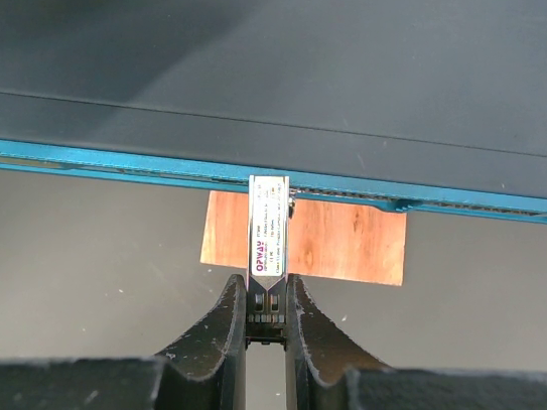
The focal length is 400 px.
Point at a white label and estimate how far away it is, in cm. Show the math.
Location: (270, 193)
Endpoints: (268, 176), (269, 275)
Apparent size = √((269 − 268)² + (275 − 176)²) = 99 px
Physical size ≈ 3.2 cm
Distance from the camera = focal length × physical size / apparent size = 400 × 3.2 / 99 = 12.9 cm
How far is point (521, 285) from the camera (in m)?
0.464
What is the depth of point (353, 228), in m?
0.438
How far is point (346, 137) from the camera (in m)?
0.138
